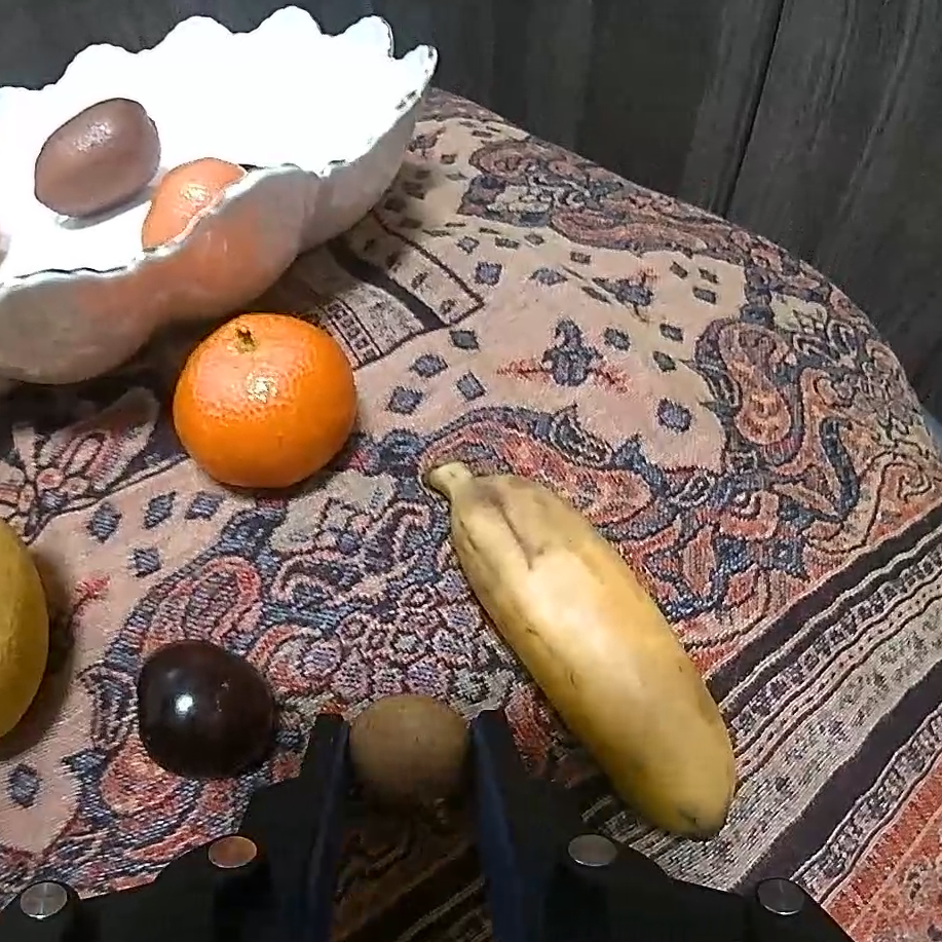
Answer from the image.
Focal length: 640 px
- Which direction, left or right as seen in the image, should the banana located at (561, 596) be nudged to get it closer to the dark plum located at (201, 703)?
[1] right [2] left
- 2
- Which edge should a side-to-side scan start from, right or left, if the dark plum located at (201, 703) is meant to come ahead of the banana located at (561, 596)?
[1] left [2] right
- 1
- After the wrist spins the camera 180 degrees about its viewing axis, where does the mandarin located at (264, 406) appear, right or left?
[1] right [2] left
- 1
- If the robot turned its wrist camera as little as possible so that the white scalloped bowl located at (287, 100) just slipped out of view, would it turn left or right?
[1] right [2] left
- 1
